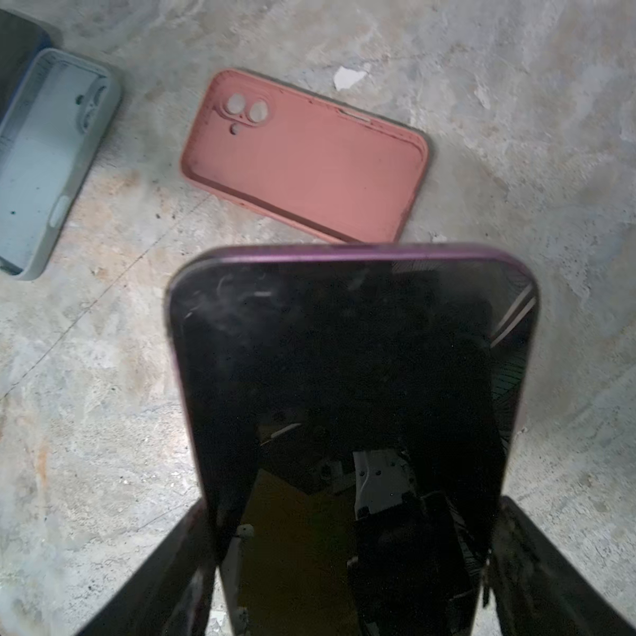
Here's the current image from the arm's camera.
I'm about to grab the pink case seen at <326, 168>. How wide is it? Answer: It measures about 3 in.
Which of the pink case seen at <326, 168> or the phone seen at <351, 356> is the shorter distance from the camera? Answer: The phone, by the look of it.
